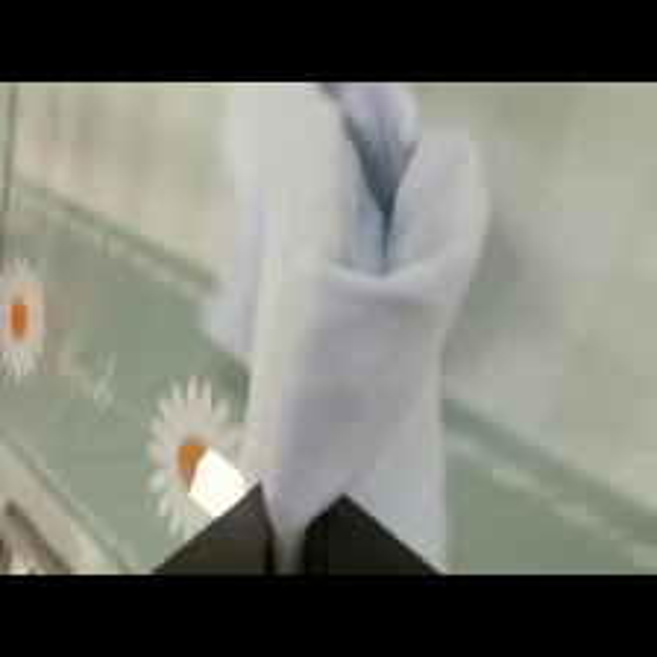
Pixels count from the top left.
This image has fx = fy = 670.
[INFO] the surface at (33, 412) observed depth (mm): 724
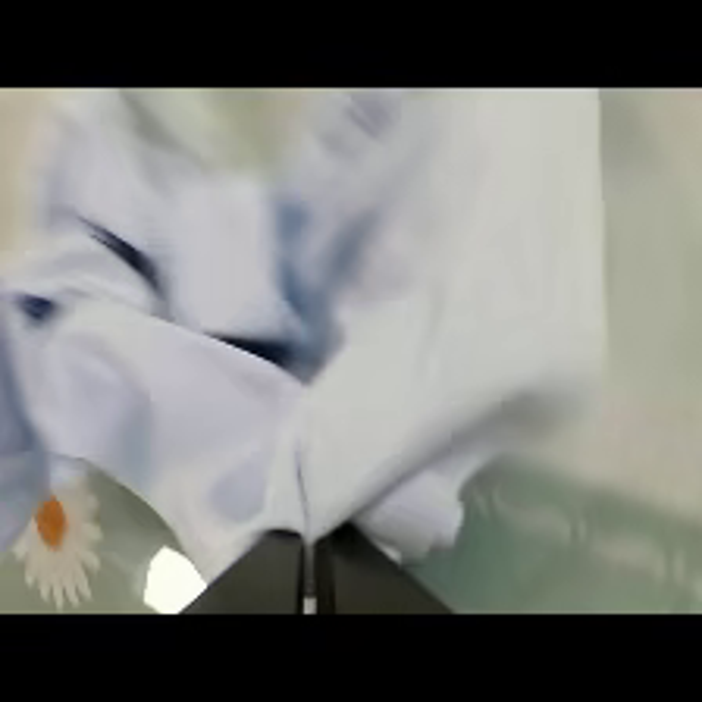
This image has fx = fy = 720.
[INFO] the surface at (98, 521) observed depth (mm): 487
